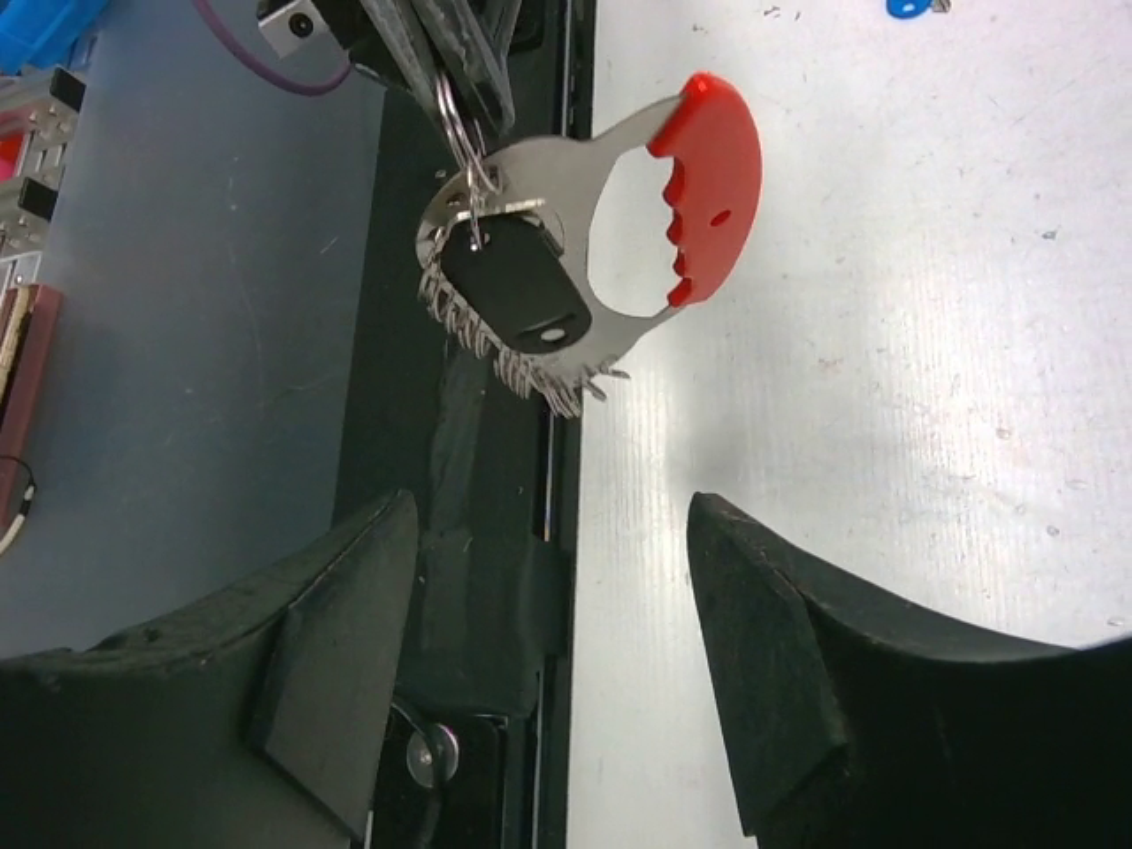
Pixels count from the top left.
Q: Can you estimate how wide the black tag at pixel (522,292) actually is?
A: 2.1 cm
